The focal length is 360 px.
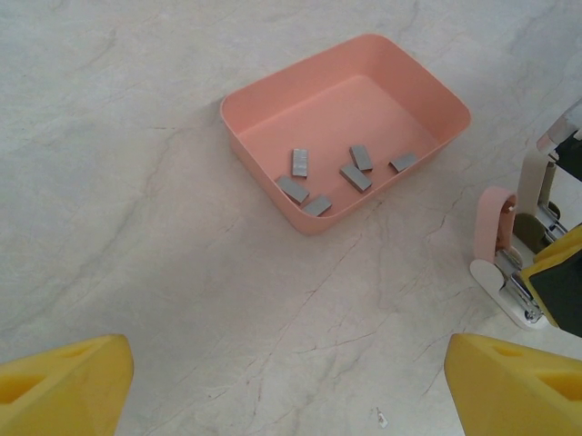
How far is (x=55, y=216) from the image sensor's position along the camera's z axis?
26.7cm

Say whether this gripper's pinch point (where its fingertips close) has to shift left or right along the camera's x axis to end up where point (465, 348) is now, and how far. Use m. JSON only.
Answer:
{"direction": "right", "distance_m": 0.042}

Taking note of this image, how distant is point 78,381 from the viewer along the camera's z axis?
0.234 feet

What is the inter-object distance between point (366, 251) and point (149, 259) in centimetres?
16.4

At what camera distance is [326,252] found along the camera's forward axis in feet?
0.90

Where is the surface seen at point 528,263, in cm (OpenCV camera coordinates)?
(19.7, 3.6, 28.6)

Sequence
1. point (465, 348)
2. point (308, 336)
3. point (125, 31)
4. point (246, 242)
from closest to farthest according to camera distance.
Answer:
point (465, 348), point (308, 336), point (246, 242), point (125, 31)

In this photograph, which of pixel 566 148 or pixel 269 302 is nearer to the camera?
pixel 566 148

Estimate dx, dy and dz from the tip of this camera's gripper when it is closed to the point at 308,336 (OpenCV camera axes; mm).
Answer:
(15, 46, 153)

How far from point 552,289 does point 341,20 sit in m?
0.35

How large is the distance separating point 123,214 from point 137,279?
0.05 meters

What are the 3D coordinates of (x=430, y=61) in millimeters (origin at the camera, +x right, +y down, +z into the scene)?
(158, -172, 386)

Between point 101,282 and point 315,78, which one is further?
point 315,78

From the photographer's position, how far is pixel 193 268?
10.21 inches

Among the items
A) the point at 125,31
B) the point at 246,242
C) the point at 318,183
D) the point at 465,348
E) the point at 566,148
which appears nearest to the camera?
the point at 465,348

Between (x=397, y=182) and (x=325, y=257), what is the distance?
9.9 cm

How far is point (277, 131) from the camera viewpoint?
1.050 ft

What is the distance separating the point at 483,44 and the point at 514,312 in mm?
315

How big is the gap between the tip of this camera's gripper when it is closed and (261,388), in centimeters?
15.5

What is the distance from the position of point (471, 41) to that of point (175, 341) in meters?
0.44

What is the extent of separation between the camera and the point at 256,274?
10.32 inches

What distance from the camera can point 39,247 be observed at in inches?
10.06

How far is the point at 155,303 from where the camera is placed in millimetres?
246

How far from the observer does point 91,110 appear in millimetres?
314

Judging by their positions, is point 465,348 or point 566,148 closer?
point 465,348

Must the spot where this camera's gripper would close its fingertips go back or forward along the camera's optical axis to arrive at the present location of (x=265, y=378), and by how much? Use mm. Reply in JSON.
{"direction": "forward", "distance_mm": 139}

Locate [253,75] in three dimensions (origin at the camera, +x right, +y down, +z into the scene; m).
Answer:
(-0.032, -0.141, 0.351)
